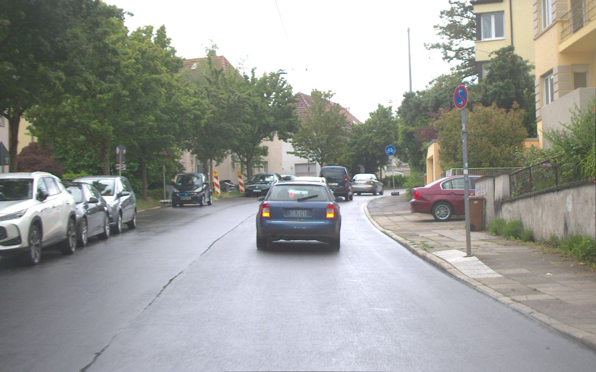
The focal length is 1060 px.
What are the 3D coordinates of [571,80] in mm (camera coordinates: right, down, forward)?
(9251, -3401, 35761)

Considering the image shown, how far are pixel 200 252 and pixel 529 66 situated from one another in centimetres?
3470

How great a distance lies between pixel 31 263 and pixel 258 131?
51.2 m

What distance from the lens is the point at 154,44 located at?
48.0 metres

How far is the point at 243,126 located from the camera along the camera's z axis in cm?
6353

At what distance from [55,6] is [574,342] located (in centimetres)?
1539

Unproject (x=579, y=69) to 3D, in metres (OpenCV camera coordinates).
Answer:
(9.53, -3.77, 35.81)

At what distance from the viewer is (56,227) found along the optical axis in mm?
19571

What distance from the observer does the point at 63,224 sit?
2001 cm

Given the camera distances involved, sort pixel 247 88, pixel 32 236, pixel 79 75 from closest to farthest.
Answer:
pixel 32 236
pixel 79 75
pixel 247 88

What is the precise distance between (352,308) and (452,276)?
4.82 meters

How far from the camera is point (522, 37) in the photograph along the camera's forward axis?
213ft

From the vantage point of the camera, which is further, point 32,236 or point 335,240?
point 335,240

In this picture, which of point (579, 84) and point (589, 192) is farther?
point (579, 84)

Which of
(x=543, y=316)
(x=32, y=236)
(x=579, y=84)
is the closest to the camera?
(x=543, y=316)

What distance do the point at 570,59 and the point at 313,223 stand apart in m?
18.3

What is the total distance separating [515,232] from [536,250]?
352 centimetres

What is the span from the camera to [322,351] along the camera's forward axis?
29.8ft

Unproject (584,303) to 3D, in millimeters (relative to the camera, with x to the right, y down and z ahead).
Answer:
(3451, 1438, 12730)

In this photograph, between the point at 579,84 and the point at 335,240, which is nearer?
the point at 335,240

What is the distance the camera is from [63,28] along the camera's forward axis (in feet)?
74.4

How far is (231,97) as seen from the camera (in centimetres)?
6239

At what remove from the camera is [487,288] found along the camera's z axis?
579 inches
